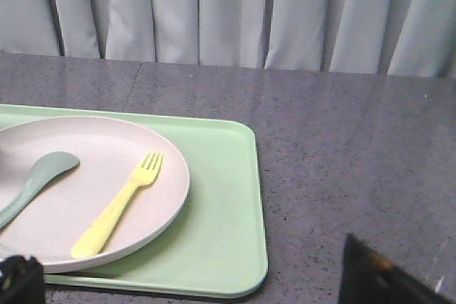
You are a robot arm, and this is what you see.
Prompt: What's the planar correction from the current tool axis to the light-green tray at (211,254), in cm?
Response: 2.2 cm to the right / 14.7 cm down.

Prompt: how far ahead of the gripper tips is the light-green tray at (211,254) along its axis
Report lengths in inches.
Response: Around 9.7 in.

